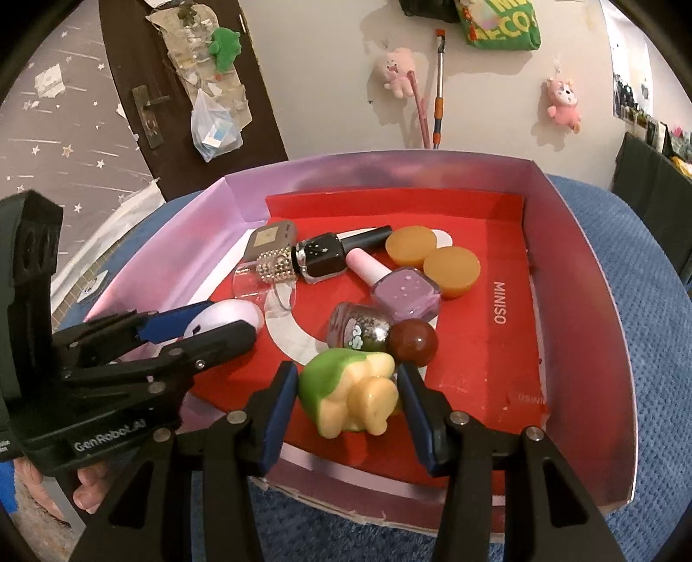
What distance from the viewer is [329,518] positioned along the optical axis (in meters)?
0.094

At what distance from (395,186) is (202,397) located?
22.4 cm

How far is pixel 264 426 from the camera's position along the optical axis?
0.247 feet

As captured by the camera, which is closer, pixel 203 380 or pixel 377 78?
pixel 203 380

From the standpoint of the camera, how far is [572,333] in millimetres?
90

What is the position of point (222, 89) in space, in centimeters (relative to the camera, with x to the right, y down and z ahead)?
(-51.8, -87.8, 75.1)

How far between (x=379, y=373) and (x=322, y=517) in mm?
78

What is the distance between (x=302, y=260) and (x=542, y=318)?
6.71 inches

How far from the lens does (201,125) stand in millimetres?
711

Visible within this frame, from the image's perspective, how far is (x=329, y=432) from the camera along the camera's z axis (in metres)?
0.099

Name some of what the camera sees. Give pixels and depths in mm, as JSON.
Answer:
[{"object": "pale case", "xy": [229, 314], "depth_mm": 138}]

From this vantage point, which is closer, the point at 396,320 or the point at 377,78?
the point at 396,320

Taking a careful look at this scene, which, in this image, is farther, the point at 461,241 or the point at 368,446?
the point at 461,241

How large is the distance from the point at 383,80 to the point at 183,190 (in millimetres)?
944

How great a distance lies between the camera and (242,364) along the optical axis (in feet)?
0.536

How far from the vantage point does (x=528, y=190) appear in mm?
162

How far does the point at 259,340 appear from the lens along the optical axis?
6.90 inches

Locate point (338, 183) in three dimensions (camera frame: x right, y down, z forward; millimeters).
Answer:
(-8, -109, 231)
